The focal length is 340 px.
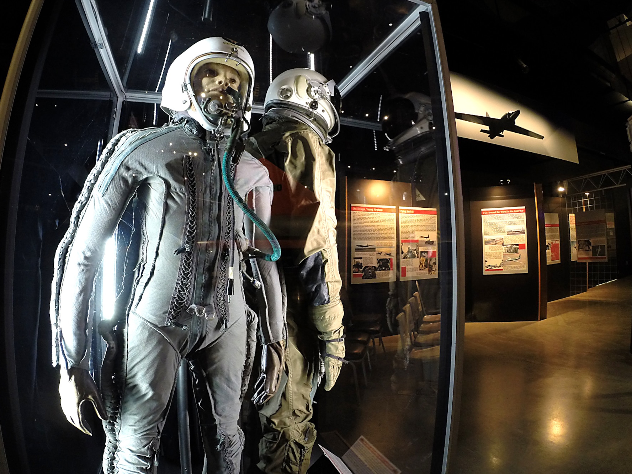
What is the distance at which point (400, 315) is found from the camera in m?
1.77

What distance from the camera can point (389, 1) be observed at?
1.49 metres

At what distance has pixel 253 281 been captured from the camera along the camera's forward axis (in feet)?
4.01

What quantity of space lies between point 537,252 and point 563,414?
263 cm

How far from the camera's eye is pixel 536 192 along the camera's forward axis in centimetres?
461

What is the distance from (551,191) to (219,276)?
4.51 meters

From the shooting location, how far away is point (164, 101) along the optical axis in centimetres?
105

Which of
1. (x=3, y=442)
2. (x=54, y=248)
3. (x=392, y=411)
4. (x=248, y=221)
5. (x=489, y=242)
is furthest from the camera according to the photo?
(x=489, y=242)

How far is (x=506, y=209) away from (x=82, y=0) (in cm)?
493

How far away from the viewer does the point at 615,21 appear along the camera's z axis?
2.70 m

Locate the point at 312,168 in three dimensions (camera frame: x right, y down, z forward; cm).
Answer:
(-1, -28, 141)

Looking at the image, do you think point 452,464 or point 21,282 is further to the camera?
point 452,464

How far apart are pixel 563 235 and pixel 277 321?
15.9 feet

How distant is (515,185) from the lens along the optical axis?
4652 mm

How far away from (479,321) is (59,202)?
489 centimetres

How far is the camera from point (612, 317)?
13.4ft

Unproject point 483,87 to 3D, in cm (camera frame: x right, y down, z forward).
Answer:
(146, -130, 298)

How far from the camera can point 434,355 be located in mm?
1595

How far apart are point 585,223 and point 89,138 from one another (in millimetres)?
4458

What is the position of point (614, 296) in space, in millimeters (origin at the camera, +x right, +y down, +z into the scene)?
(3621, 716, 4107)

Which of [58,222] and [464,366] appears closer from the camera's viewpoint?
[58,222]

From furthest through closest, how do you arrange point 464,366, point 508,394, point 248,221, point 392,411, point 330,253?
point 464,366
point 508,394
point 392,411
point 330,253
point 248,221

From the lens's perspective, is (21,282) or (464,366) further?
(464,366)
